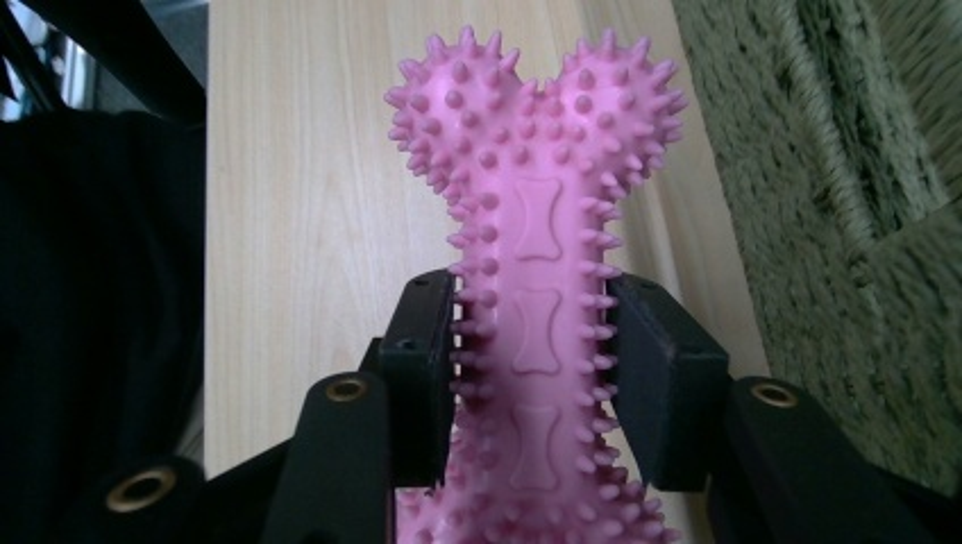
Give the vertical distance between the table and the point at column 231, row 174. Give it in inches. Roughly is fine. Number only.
0
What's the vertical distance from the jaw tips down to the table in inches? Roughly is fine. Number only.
4
